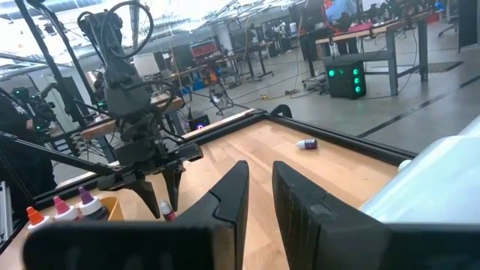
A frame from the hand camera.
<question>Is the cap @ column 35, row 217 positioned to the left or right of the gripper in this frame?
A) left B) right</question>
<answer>A</answer>
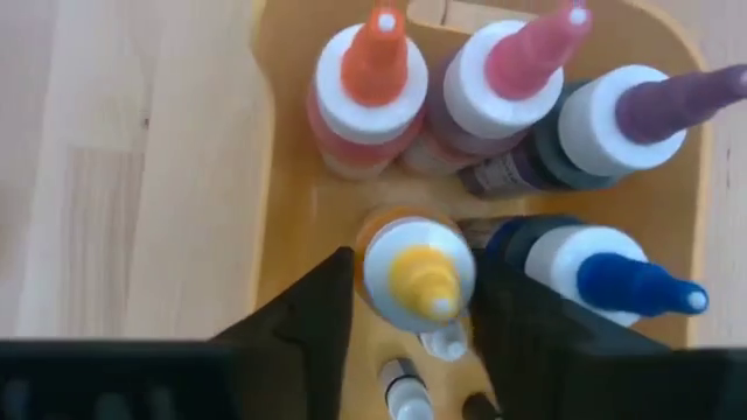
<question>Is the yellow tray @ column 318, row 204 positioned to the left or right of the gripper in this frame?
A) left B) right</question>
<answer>A</answer>
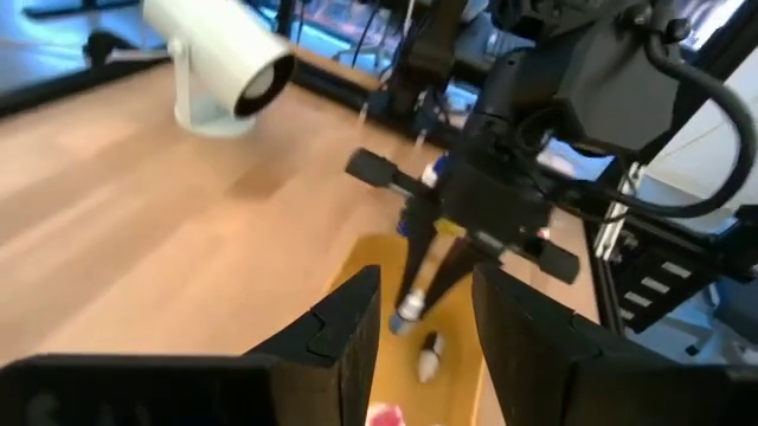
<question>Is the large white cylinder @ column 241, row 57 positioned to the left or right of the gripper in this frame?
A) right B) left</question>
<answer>B</answer>
